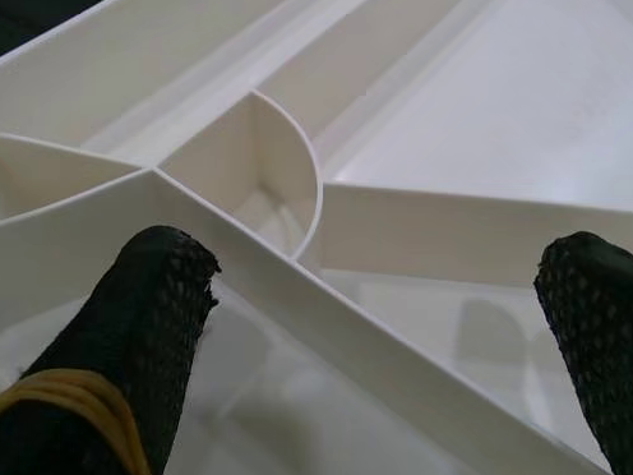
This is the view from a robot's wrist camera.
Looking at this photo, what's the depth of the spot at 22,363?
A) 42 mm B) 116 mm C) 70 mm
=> B
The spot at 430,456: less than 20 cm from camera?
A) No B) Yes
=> B
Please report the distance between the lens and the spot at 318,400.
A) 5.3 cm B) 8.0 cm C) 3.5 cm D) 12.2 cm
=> D
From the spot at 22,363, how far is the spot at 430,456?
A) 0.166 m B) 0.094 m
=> B
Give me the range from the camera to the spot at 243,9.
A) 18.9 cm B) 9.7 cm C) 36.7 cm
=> A
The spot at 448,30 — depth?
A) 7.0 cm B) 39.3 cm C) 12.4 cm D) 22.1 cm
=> D
